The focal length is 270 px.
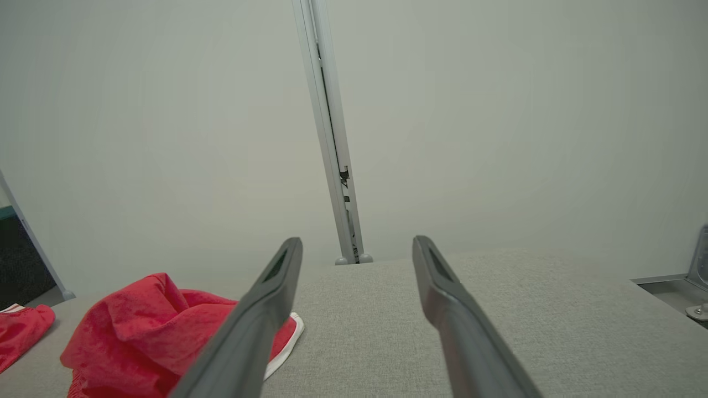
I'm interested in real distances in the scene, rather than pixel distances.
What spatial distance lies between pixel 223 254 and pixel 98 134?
460 mm

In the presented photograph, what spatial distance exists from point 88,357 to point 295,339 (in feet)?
0.584

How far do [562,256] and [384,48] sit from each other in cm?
56.2

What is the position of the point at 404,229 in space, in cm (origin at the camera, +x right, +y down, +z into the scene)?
(14.1, 2.8, 76.3)

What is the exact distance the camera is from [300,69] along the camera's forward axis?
25.29 inches

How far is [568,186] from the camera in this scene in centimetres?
68.3

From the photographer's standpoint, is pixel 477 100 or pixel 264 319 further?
pixel 477 100

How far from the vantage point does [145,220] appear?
2.574 feet

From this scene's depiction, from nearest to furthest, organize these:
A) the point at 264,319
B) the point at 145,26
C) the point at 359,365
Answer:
the point at 264,319 → the point at 359,365 → the point at 145,26

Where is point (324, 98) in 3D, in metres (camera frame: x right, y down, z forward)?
(-0.072, -0.298, 0.667)

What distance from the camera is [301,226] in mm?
768

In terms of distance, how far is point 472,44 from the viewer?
23.73 inches

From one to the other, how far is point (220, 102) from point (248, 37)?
16.5 centimetres

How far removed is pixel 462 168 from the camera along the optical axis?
0.694 meters

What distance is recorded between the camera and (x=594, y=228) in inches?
28.00

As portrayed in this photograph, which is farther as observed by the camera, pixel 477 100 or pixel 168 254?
pixel 168 254

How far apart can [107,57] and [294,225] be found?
0.624 m

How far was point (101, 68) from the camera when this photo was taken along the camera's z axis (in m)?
0.657

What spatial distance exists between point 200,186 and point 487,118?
766 millimetres

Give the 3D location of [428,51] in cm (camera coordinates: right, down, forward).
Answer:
(17.1, -38.6, 61.5)

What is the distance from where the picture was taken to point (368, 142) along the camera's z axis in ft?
2.277

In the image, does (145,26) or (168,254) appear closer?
(145,26)

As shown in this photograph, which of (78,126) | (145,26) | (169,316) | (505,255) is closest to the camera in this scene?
(169,316)
